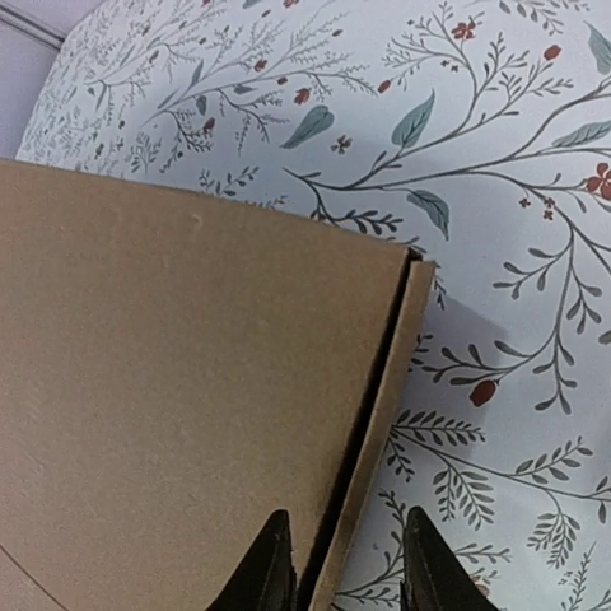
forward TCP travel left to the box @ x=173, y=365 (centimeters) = 5
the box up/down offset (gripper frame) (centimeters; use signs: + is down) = -1
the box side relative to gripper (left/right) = left
